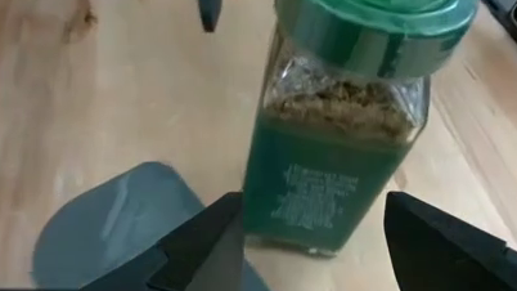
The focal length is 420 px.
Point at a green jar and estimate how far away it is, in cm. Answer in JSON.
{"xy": [376, 3], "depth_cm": 7.2}
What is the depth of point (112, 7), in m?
0.23
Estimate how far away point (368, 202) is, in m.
0.12
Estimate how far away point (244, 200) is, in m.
0.13
